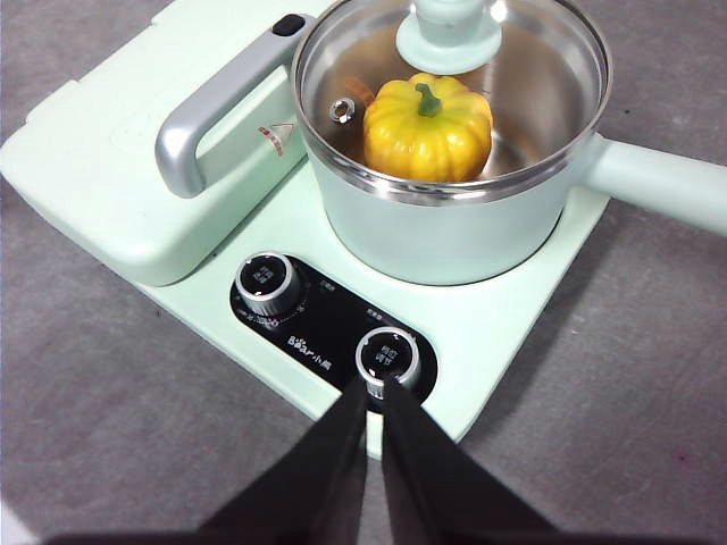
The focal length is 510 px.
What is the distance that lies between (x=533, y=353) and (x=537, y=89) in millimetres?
163

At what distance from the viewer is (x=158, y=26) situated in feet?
1.281

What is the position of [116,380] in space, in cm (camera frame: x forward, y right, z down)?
(34.7, -17.3, 7.4)

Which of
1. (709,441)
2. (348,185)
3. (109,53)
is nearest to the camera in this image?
(348,185)

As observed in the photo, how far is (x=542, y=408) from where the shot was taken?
31.5 centimetres

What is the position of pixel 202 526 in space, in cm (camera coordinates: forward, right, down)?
(6.9, -2.3, 3.4)

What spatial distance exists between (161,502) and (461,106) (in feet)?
0.962

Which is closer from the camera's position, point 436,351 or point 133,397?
point 436,351

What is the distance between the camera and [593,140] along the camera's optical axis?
0.249 m

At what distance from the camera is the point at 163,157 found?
0.933 ft

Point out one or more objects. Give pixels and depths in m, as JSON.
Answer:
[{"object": "lid", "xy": [449, 34], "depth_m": 0.234}, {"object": "steamer", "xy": [454, 232], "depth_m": 0.250}, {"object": "yellow-orange pumpkin", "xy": [428, 128], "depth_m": 0.291}]

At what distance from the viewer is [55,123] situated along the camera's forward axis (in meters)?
0.346

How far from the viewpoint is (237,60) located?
302 mm

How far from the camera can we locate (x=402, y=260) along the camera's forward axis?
11.17 inches

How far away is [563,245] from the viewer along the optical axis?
1.005 feet

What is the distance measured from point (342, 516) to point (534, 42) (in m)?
0.274

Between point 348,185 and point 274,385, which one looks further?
point 274,385

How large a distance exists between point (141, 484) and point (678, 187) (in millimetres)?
339
